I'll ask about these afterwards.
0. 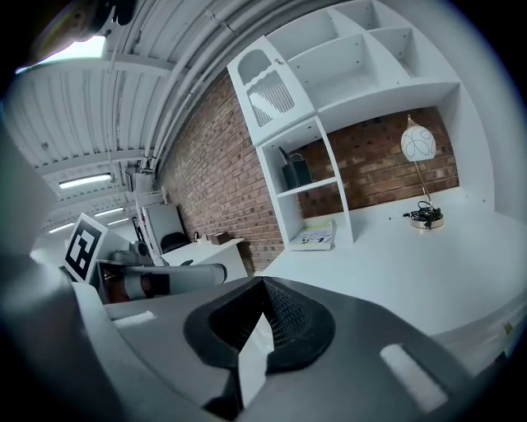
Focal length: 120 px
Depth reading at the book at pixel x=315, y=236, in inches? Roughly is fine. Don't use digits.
Twenty-one inches.
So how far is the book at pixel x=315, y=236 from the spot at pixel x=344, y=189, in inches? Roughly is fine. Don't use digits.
Fourteen inches.
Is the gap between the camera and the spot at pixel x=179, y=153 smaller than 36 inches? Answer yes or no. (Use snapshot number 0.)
No.
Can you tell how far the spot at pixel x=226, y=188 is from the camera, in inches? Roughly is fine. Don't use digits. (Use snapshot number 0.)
Forty-six inches.
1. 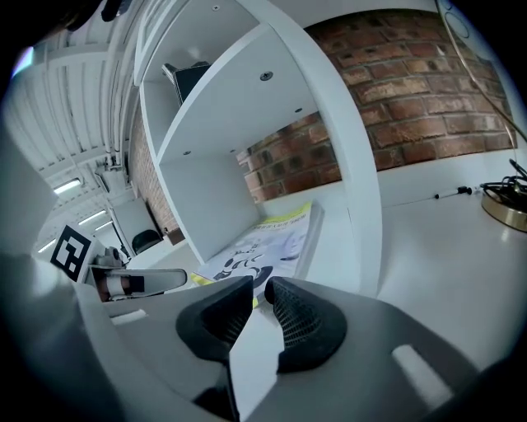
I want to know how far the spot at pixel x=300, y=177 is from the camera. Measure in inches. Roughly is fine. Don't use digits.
Fourteen inches.
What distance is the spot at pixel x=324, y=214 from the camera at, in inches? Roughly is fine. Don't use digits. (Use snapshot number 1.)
Eleven inches.
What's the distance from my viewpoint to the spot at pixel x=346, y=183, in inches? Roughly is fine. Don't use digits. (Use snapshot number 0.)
Twenty-four inches.
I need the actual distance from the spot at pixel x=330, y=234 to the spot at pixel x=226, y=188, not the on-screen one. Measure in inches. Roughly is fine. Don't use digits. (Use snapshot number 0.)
Thirty-nine inches.
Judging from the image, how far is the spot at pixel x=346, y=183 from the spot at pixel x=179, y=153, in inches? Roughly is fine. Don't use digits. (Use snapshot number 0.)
Eighty-six inches.
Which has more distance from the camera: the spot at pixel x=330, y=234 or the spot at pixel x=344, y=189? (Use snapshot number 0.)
The spot at pixel x=344, y=189.
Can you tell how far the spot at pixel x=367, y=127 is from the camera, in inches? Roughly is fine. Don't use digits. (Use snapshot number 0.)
Eighteen inches.
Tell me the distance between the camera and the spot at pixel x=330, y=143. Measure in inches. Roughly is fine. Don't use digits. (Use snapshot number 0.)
Twenty-four inches.
